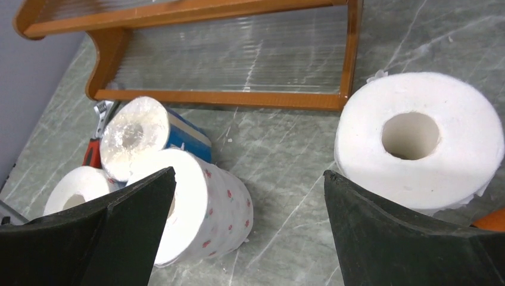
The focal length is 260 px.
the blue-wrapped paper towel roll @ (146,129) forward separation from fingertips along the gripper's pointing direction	133 millimetres
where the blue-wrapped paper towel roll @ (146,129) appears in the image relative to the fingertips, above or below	above
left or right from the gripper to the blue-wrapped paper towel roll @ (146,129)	left
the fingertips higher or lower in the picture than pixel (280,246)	higher
